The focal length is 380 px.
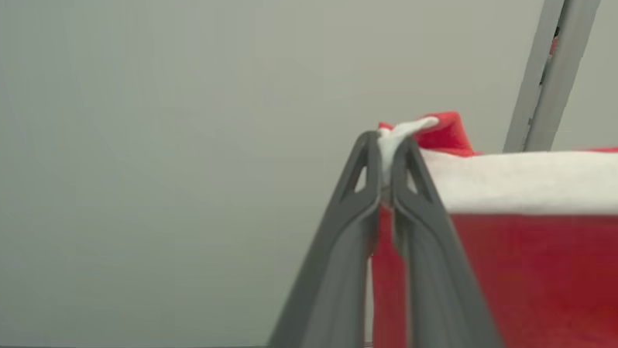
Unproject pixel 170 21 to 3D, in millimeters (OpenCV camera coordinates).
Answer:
(-166, -185, 467)

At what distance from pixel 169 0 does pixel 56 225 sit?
38.7 centimetres

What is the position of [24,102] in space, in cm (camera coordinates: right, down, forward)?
(-36.3, -9.3, 52.9)

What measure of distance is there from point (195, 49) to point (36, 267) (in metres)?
0.453

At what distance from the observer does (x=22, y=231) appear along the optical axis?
25.05 inches

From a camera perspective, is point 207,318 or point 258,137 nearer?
point 258,137

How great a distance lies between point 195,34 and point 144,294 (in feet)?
1.465

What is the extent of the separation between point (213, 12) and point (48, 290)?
53.9 centimetres

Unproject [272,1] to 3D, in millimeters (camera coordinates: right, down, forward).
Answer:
(-45, -208, 447)

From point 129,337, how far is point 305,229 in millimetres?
387

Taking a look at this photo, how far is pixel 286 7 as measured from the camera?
450 mm

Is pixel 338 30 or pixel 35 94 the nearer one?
pixel 338 30

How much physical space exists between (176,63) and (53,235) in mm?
344

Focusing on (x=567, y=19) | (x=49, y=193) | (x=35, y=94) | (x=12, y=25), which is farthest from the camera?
(x=49, y=193)

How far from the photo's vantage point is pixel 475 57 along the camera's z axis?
465mm

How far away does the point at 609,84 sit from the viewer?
1.529 feet

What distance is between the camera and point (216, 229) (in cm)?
62.1

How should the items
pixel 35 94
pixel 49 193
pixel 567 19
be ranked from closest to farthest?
pixel 567 19 → pixel 35 94 → pixel 49 193

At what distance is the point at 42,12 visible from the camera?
0.469 meters

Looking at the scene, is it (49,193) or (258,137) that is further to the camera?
(49,193)

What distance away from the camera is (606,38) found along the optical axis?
43.6 centimetres

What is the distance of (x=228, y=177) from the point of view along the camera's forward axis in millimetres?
574

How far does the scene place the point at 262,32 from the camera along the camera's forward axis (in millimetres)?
467
